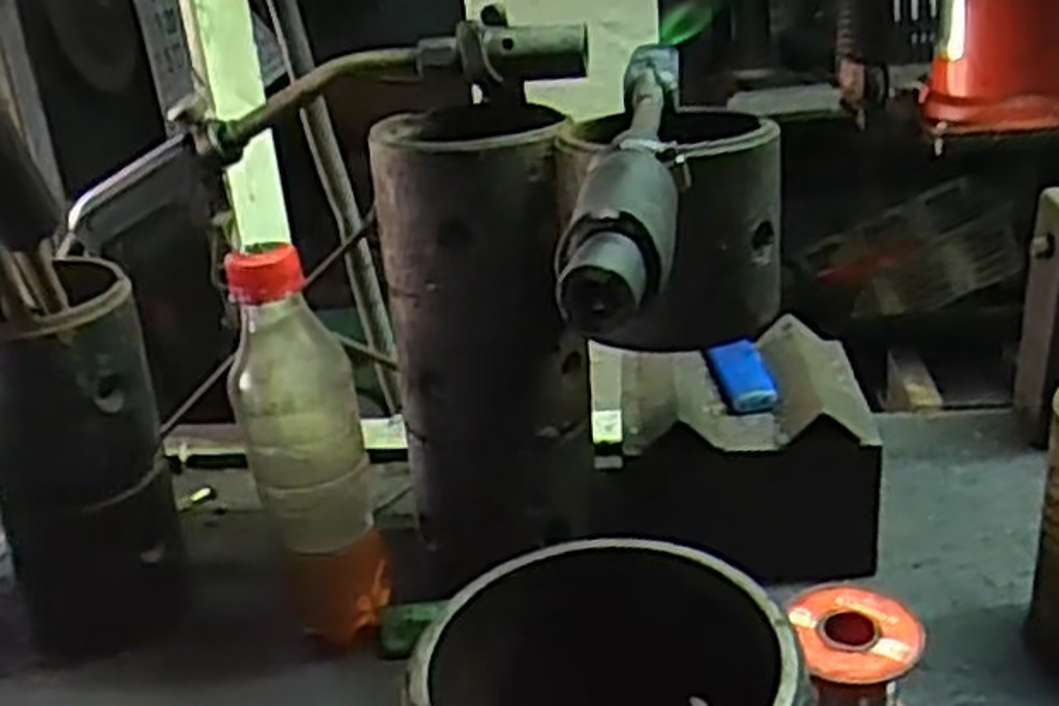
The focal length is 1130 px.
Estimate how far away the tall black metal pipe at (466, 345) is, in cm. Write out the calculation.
Edge pixels: (462, 105), (521, 553)
True size ≈ 20.9 cm
Apparent size = √((521 - 462)² + (553 - 105)²) = 452 px
Distance = focal length × true size / apparent size = 1130 × 20.9 / 452 = 52.2 cm
